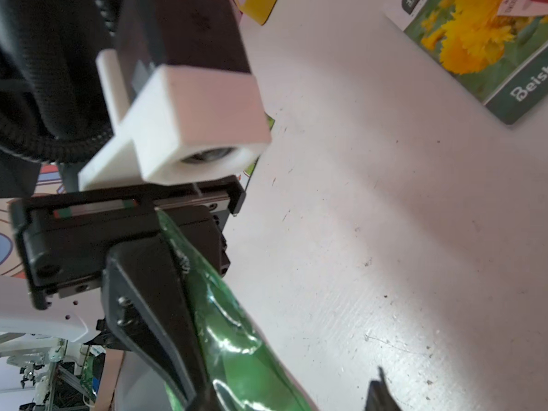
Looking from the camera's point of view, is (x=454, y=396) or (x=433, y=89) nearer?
(x=454, y=396)

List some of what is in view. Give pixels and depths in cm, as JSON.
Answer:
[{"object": "yellow-flower packet", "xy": [484, 39], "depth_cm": 21.4}]

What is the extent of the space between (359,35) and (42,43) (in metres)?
0.280

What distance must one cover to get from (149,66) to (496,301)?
20.7cm

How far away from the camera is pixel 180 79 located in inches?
3.39

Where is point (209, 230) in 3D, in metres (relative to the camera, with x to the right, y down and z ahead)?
(-0.032, 0.012, 0.157)

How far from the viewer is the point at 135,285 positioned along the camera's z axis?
130 mm

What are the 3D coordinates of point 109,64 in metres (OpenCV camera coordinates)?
(-0.054, -0.044, 0.110)

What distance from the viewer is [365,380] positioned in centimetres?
23.4

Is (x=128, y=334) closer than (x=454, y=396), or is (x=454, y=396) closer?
(x=128, y=334)

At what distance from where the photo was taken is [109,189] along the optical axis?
14.5cm

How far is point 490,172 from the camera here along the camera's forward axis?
19.2 centimetres

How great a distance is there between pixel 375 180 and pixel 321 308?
0.123 m

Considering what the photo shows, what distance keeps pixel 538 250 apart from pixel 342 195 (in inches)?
6.33

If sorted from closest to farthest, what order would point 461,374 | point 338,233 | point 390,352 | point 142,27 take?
point 142,27, point 461,374, point 390,352, point 338,233

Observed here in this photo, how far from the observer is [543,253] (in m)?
0.160

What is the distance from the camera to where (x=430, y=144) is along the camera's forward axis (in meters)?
0.232

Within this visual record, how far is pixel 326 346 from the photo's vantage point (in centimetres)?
27.4
